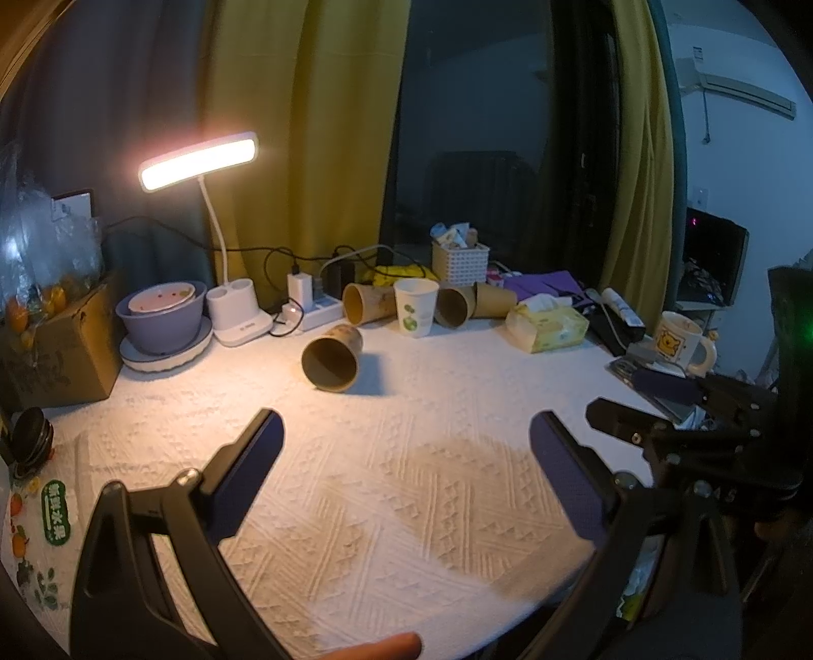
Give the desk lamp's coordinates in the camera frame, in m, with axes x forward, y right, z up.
(0.477, -0.281, 0.016)
